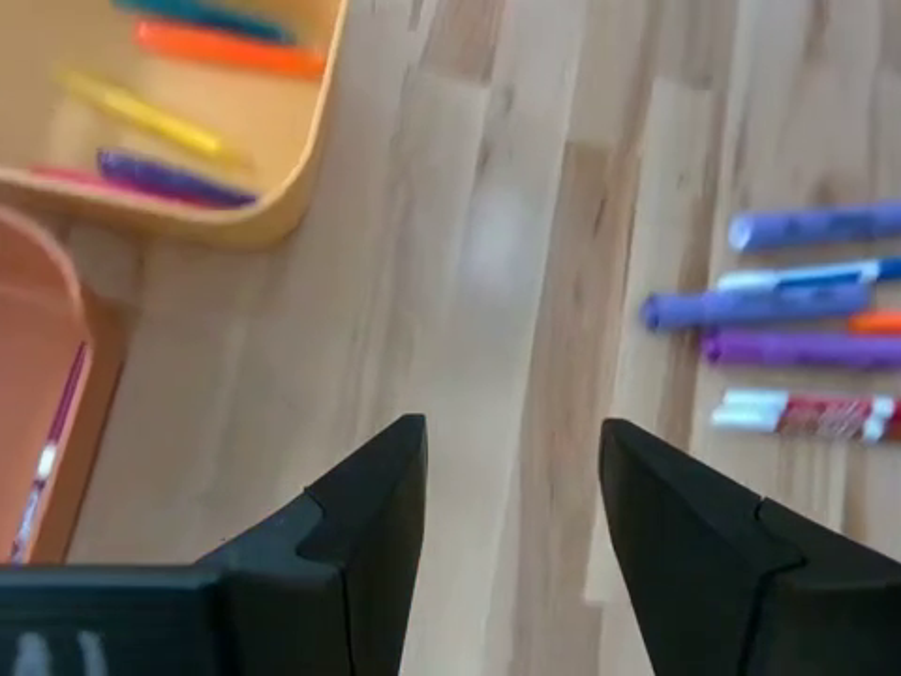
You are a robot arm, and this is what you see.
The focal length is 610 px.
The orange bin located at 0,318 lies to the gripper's left.
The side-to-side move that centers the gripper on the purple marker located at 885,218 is 214 millimetres right.
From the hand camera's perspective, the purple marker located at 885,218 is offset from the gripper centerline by 8 millimetres up.
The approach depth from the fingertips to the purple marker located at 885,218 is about 234 millimetres.
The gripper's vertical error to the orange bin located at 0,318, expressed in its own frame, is 24 millimetres down.
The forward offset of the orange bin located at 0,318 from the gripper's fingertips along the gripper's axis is 154 millimetres.
